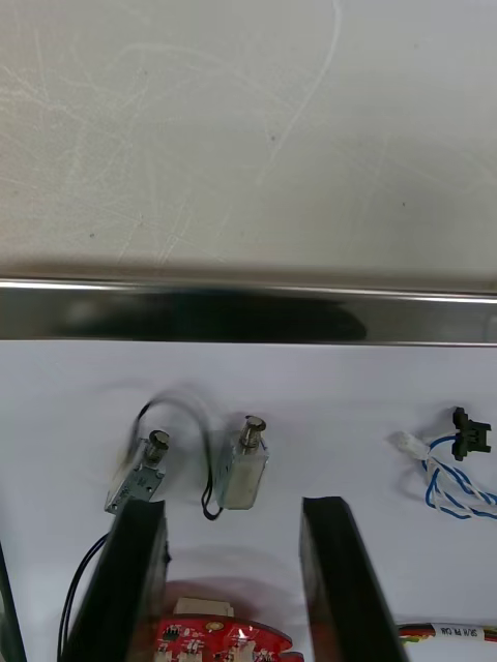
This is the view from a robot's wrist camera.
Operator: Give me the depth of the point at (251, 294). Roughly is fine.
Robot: 8 centimeters
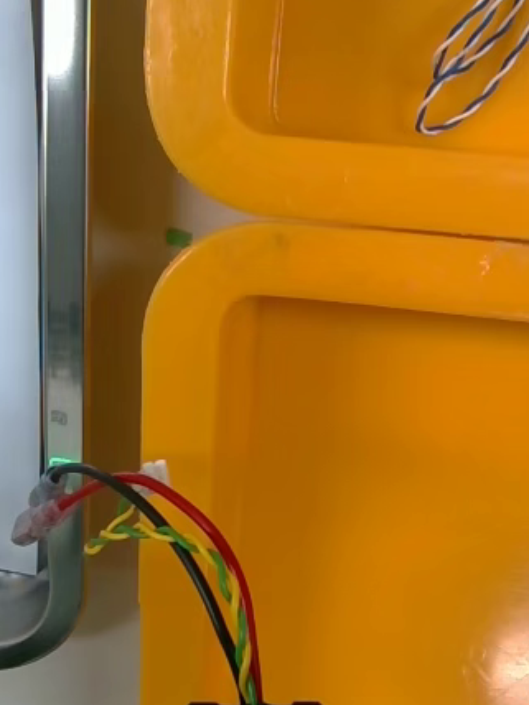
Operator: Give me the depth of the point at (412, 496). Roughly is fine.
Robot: 21 centimeters
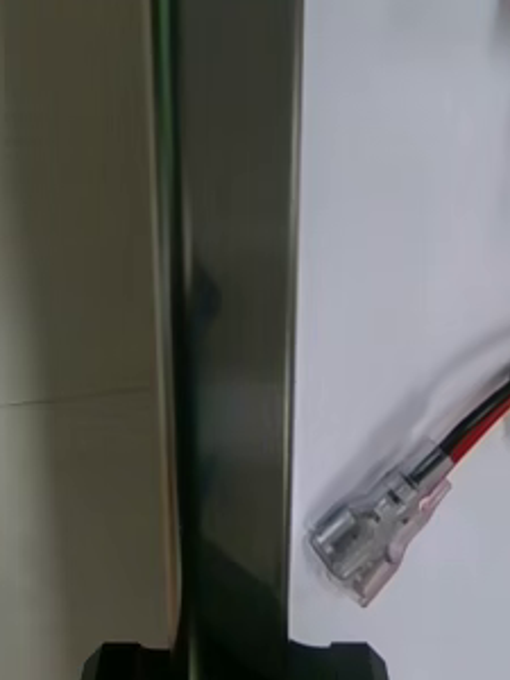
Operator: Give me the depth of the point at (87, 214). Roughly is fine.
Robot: 13 centimeters
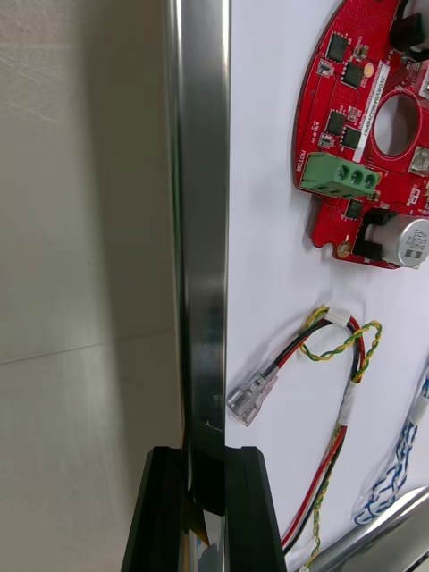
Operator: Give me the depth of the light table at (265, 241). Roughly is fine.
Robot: 15 centimeters
